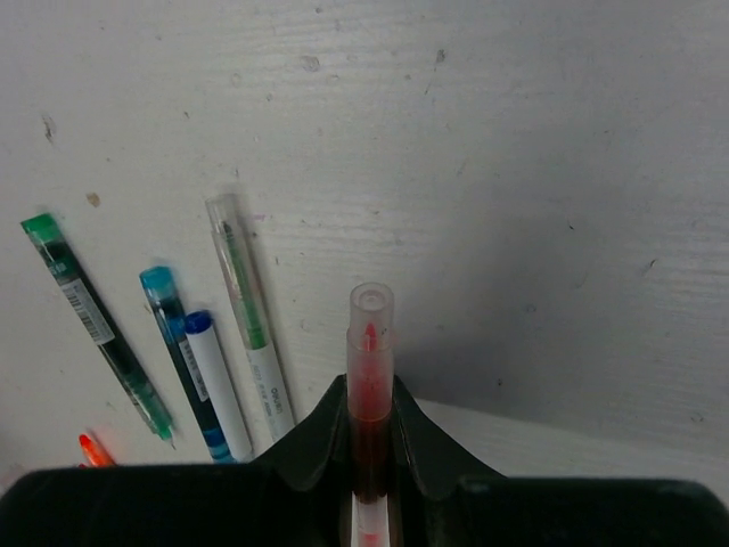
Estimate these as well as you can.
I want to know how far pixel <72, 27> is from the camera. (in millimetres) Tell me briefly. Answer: 129 millimetres or so.
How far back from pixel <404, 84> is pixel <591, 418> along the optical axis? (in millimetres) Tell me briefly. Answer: Around 26 millimetres, I think.
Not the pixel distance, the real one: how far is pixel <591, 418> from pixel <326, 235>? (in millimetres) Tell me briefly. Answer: ~94 millimetres
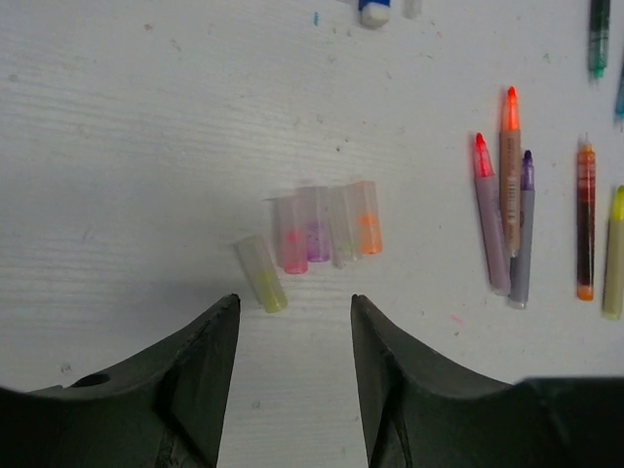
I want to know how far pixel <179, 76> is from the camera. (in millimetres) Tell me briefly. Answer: 167 millimetres or so.
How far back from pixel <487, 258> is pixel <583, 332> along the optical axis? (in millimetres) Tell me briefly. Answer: Around 49 millimetres, I think.
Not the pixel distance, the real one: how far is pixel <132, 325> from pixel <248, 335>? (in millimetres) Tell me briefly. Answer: ~55 millimetres
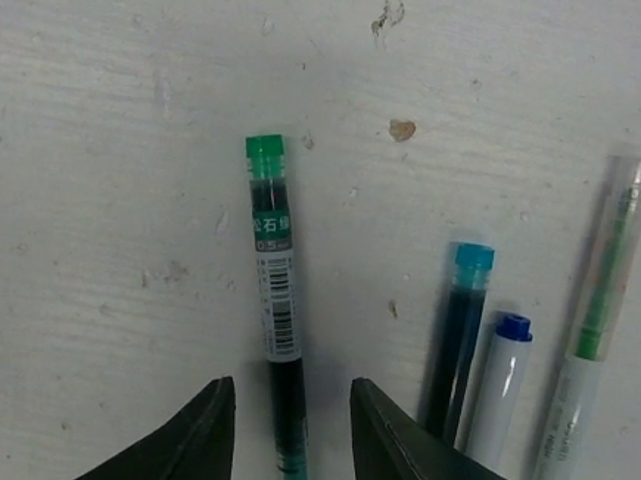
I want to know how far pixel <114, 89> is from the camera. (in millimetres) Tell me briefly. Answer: 146 millimetres or so.
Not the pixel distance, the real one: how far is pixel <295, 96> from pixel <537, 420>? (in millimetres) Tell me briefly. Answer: ~113 millimetres
